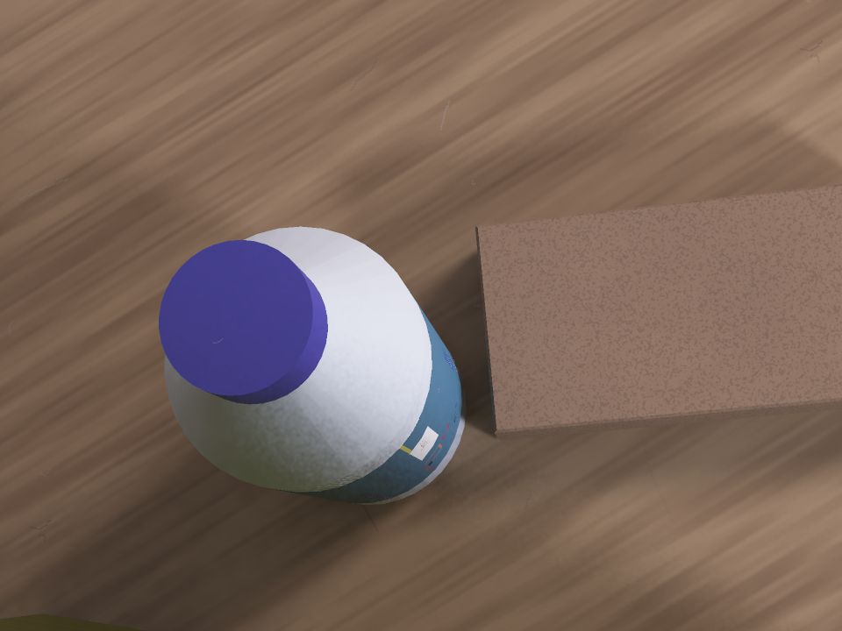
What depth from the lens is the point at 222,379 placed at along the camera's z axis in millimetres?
207

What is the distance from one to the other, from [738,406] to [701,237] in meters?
0.05

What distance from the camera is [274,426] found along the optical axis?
0.23 metres

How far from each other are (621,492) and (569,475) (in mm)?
16

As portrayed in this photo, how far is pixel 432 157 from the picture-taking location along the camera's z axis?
361 millimetres

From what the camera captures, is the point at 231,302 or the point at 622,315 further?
the point at 622,315

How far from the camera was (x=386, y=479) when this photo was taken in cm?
28.1

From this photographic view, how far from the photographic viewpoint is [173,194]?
0.37 m

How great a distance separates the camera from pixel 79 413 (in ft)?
1.18

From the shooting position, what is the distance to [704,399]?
30.9 cm

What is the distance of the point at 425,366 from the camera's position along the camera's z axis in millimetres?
250

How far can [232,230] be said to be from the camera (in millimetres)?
365

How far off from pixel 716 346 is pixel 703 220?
0.04 metres

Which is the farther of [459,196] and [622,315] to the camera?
[459,196]

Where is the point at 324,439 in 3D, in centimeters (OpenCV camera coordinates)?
(-2.0, 2.6, 23.4)

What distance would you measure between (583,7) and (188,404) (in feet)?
0.66

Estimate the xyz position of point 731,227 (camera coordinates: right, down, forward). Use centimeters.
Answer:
(8.9, -2.5, 31.8)

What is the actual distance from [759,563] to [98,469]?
205mm

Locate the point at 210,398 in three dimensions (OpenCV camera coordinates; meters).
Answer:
(-0.044, 0.017, 0.229)

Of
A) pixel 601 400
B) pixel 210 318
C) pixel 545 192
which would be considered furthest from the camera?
pixel 545 192

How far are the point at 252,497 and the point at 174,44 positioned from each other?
0.517 feet

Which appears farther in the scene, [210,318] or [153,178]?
[153,178]

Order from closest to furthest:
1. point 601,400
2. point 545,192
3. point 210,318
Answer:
point 210,318
point 601,400
point 545,192
